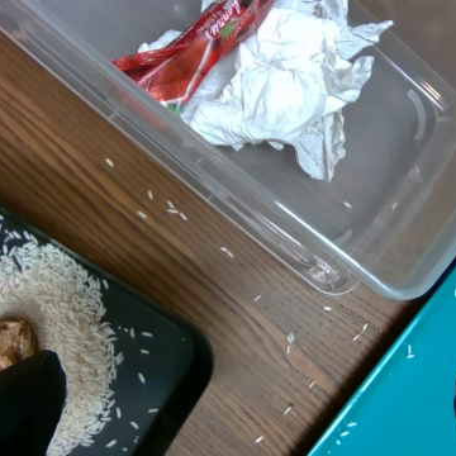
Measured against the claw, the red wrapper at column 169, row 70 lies left.
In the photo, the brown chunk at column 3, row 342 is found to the left of the gripper.
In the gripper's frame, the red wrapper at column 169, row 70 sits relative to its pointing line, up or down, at 4.9 cm up.
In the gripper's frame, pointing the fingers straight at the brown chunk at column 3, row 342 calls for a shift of 14.9 cm left and 9.0 cm down.
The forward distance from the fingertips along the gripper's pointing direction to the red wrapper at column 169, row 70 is 19.5 cm.
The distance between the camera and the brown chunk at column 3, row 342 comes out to 23.5 cm.
